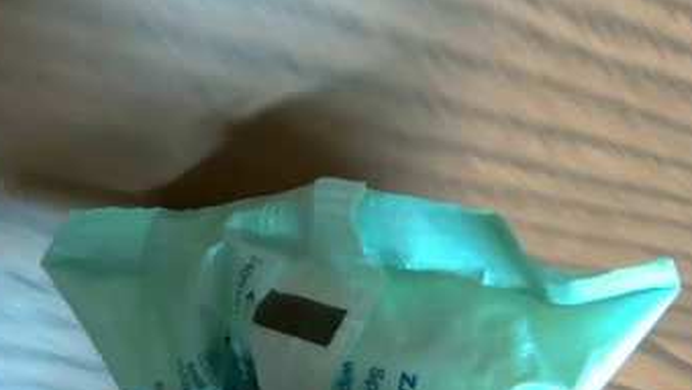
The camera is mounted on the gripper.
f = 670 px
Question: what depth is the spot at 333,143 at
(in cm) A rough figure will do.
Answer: 11

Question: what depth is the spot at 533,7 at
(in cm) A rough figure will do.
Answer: 11

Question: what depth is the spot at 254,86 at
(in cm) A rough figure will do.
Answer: 10

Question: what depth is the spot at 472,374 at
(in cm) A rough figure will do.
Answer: 7

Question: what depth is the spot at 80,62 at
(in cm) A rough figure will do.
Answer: 9

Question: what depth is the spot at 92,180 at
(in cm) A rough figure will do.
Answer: 10

